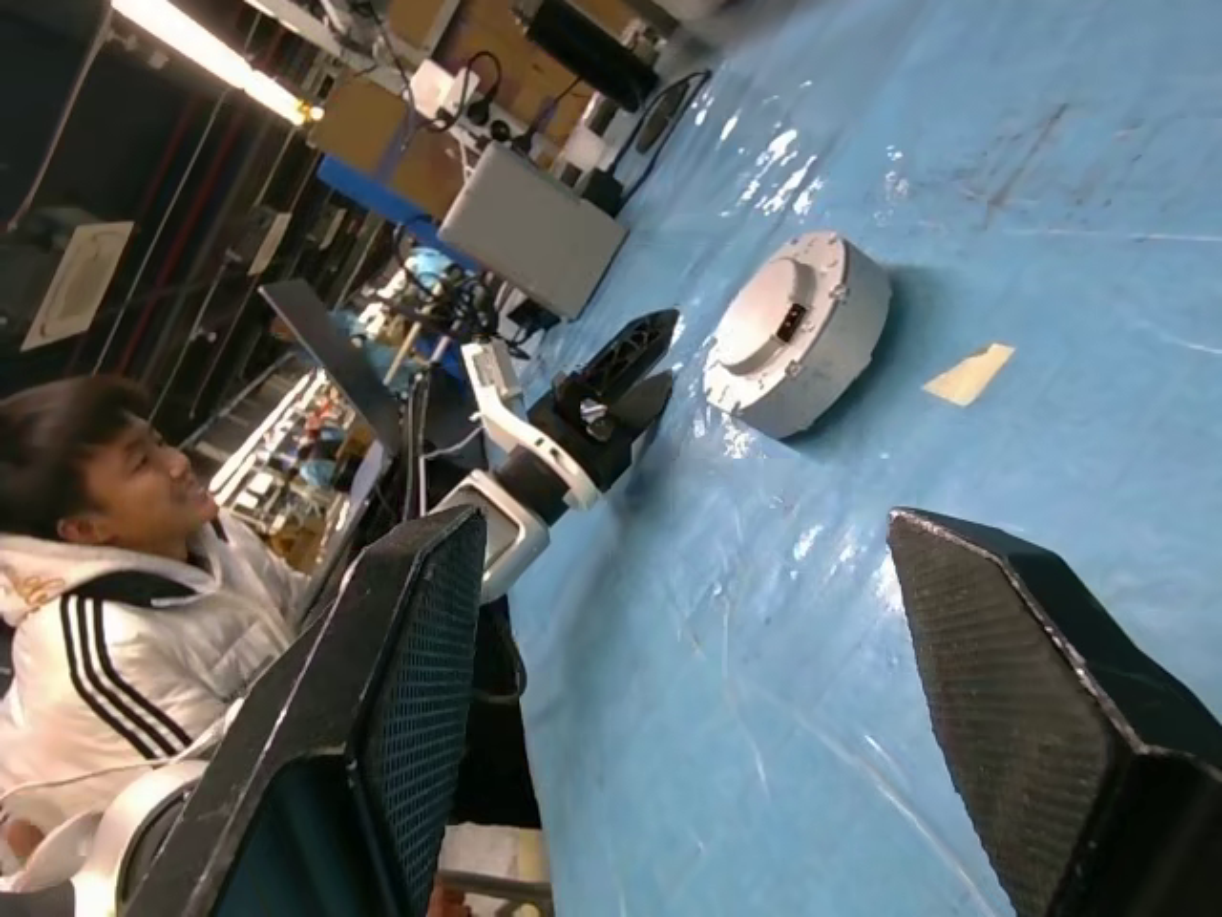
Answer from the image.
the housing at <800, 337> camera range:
29 cm.
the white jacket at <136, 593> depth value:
96 cm.
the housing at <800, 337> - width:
8 cm.
